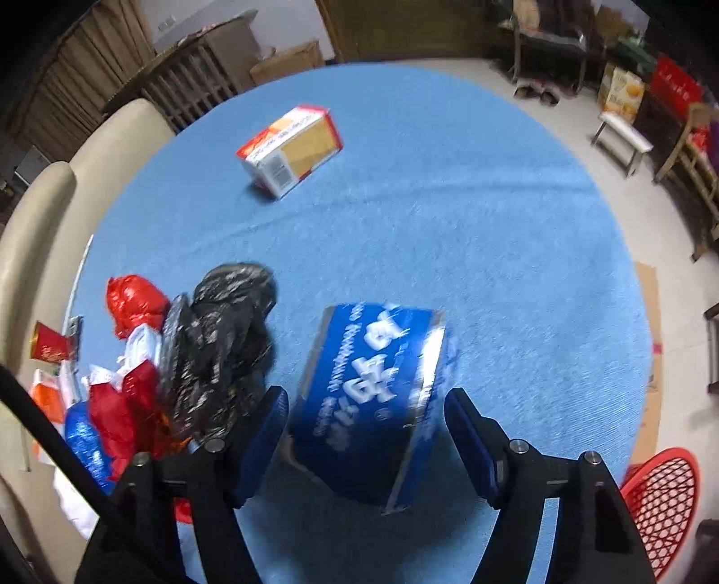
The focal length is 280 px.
Which is closer to where the photo was taken from, the small orange-and-white box seen at [290, 151] or the black bag seen at [220, 342]?
The black bag is closer.
Given the spot at [218, 473] and the blue carton seen at [373, 400], return the one closer to the camera.
Should be the spot at [218, 473].
depth of the spot at [268, 204]
A rough figure will do.
Depth: 0.22 m.
Quick one: depth of the spot at [314, 386]? A rough figure will do.
The depth is 0.12 m.
Guess how far the spot at [231, 128] is from the lens. A rough figure will do.
Roughly 0.32 m from the viewpoint.
